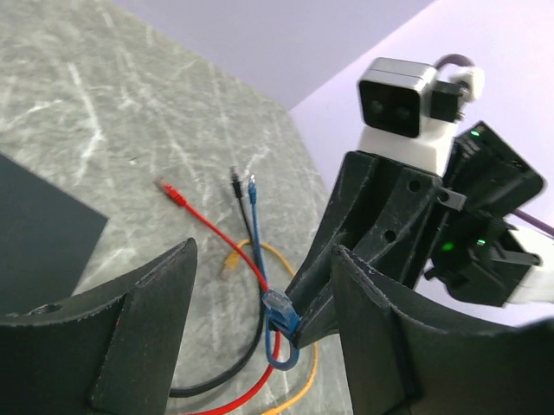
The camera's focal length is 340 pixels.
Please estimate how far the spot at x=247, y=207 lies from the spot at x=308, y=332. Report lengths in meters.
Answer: 0.350 m
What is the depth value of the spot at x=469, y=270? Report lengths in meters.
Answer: 0.276 m
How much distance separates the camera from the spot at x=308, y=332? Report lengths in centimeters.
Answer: 17.4 cm
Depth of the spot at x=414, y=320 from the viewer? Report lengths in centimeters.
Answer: 6.9 cm
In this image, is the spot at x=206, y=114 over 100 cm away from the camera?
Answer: No
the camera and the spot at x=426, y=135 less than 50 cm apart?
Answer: Yes
